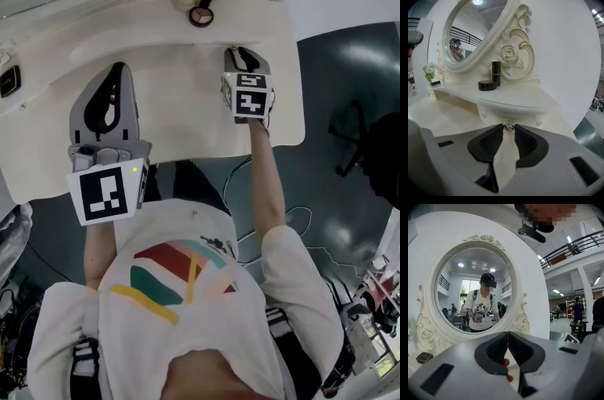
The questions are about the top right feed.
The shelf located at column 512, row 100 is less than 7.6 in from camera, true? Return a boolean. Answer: true
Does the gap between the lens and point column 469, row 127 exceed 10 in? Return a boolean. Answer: false
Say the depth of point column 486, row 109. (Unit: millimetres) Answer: 130 mm
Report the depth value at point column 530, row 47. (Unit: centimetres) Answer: 13.1 cm
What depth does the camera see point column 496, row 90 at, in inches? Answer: 5.6 in
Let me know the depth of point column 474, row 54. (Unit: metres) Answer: 0.174 m
